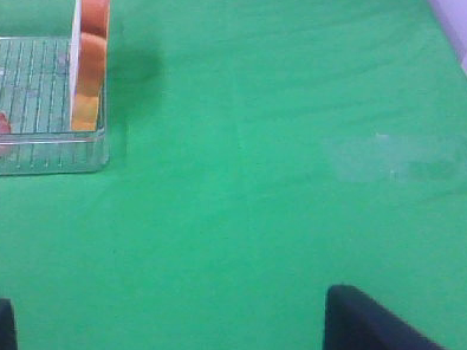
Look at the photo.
forward fingertip travel left to the bread seen at (92, 30) (centimeters): 32.4
hand lateral shift for the bread seen at (92, 30) (centimeters): left 4.2
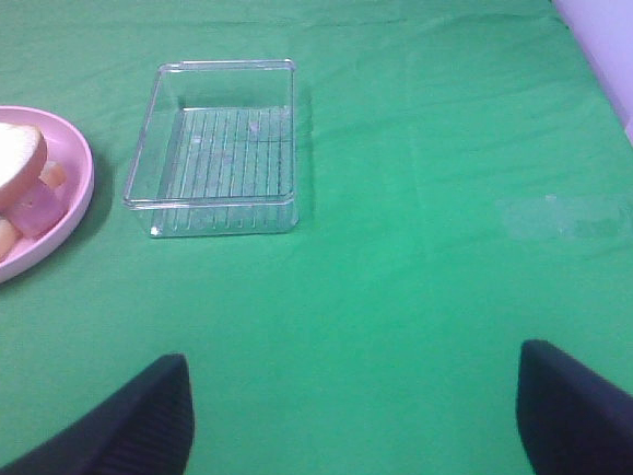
forward fingertip travel left to the plate seen at (72, 207) (centimeters): 32.3
hand lateral shift for the plate seen at (72, 207) (centimeters): left 21.1
